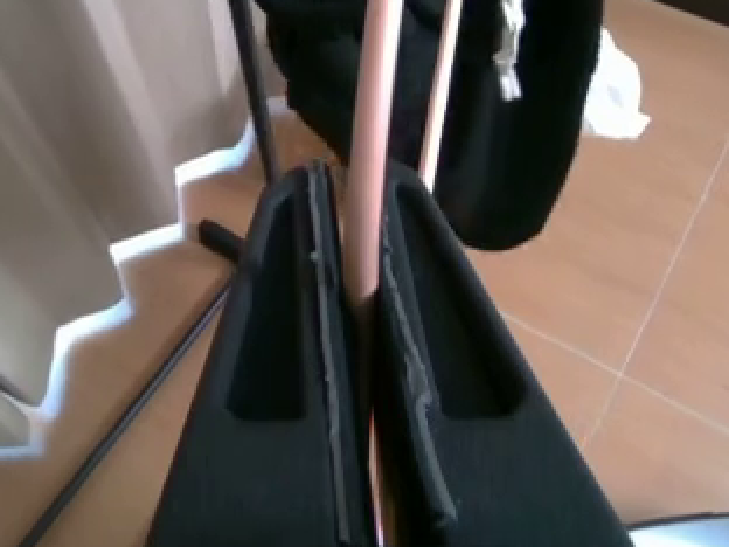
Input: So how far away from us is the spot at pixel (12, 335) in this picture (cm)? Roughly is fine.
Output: 111 centimeters
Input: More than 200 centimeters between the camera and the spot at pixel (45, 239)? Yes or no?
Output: no
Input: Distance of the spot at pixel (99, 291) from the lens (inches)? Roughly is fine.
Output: 49 inches
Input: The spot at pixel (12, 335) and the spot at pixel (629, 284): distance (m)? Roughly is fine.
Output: 1.01 meters
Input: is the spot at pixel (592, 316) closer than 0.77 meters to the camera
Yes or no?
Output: no
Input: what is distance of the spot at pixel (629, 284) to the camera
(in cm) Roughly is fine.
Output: 135 centimeters
